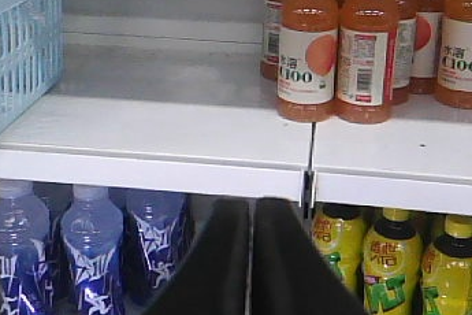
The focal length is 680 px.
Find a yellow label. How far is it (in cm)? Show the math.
Pixel: (391, 260)
Opposite edges: (364, 282), (414, 289)
Span in the image = √((414 - 364)² + (289 - 282)²) = 50 px
Actual span ≈ 5.6 cm
Depth = focal length × actual span / span in the image = 680 × 5.6 / 50 = 76.2 cm
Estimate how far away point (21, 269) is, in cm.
79.1
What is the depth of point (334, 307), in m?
0.082
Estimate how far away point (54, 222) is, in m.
0.815
